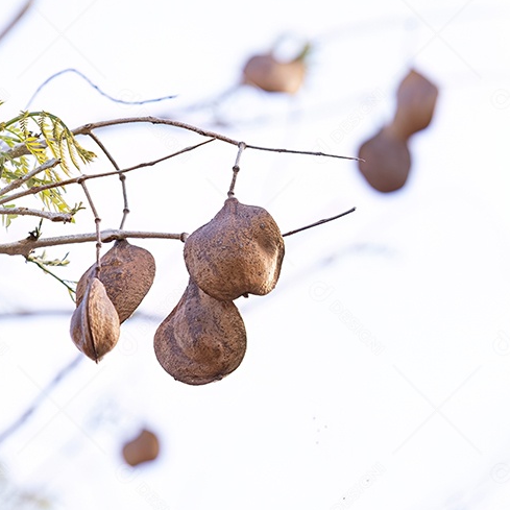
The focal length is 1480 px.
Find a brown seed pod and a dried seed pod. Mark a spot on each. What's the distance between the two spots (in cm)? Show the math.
Brown seed pod: at (201, 338), depth ≈ 77.3 cm
Dried seed pod: at (236, 252), depth ≈ 75.4 cm
Gap in the image plane ≈ 4.9 cm
Depth gap = 77.3 − 75.4 = 1.9 cm
Straight-line distance = √(gap in the image plane² + depth gap²) = √(4.9² + 1.9²) = 5.3 cm
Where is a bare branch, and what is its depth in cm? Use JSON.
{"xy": [11, 247], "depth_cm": 74.9}
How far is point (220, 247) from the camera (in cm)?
75.6
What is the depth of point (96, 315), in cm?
74.0
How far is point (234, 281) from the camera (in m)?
0.759
